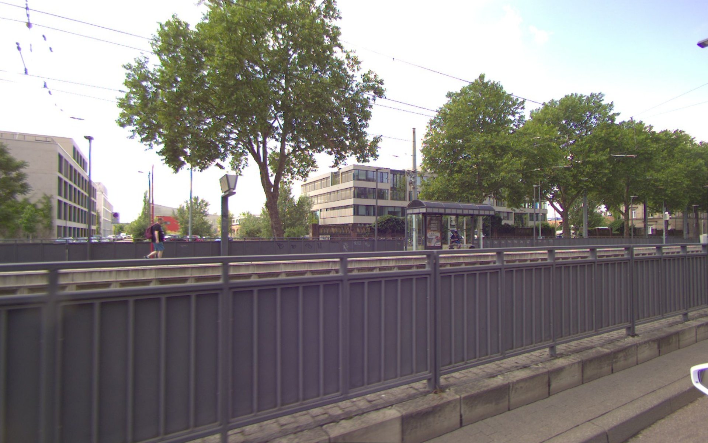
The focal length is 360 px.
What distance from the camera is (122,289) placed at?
34.8 feet

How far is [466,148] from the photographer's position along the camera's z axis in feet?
109

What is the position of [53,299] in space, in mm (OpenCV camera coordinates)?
(-7642, 1822, 9153)

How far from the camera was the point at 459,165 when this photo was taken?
35.9m

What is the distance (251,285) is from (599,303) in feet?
32.5

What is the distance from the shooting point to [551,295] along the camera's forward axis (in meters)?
3.32

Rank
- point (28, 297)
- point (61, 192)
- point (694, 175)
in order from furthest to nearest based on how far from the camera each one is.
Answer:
point (61, 192) > point (694, 175) > point (28, 297)

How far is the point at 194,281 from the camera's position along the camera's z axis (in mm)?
11621

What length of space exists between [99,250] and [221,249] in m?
4.40

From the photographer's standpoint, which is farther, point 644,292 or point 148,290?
point 148,290

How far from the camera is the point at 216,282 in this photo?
39.1 feet

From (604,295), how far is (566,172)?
4134 cm

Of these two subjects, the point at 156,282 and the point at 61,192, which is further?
the point at 61,192

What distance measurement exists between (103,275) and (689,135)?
7749cm

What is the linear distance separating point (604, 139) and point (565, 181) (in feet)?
18.8

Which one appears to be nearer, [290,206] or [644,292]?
[644,292]

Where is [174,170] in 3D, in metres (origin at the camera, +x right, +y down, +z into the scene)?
(-12.64, -3.61, 25.15)

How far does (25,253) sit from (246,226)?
218ft

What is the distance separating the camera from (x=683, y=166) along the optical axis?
46.4m

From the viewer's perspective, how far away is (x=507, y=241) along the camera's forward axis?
1022 inches

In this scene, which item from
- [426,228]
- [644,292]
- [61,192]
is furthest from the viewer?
[61,192]

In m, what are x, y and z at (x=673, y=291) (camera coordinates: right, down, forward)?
(4.00, 0.81, 4.59)

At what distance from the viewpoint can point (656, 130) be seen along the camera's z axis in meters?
40.9
